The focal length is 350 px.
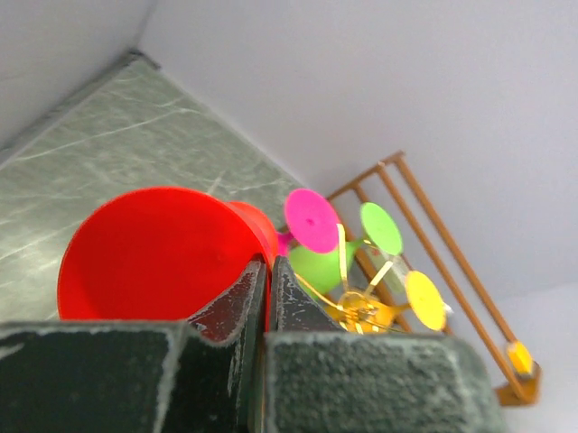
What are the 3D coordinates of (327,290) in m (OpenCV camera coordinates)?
(0.056, 0.101, 0.503)

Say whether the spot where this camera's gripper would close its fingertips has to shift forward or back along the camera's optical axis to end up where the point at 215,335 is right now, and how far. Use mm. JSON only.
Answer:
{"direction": "back", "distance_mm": 79}

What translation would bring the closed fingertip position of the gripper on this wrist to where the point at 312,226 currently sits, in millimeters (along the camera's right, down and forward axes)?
(25, -10, 221)

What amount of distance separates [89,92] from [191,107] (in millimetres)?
212

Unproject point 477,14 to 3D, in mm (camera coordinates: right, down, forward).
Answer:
(314, -339, 579)

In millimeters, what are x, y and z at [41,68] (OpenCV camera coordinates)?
(-340, -208, 481)

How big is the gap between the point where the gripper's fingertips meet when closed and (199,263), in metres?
0.048

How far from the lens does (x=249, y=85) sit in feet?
2.566

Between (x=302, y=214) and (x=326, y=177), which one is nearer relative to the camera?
(x=302, y=214)

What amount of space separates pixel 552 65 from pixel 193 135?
69.0cm

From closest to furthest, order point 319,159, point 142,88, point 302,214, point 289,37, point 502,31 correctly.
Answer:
point 302,214, point 502,31, point 289,37, point 142,88, point 319,159

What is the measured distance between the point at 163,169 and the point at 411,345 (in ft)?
2.344

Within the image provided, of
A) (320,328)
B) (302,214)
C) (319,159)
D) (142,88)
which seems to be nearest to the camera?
(320,328)

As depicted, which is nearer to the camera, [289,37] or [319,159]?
[289,37]

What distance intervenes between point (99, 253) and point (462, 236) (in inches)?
37.67

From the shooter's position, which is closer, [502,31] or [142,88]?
[502,31]

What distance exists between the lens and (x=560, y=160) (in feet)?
2.356

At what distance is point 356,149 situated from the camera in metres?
0.831

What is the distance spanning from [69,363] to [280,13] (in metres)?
0.743

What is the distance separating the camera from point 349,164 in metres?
0.868

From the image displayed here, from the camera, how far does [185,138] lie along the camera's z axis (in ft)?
2.484

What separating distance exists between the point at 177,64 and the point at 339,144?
1.349 feet

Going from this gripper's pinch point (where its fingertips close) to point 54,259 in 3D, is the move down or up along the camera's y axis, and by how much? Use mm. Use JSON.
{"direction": "down", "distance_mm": 40}

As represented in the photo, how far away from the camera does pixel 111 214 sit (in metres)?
0.144

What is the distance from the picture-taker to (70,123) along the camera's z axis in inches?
24.07

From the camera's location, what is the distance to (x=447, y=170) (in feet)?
2.646

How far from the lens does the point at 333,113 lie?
77.8 cm
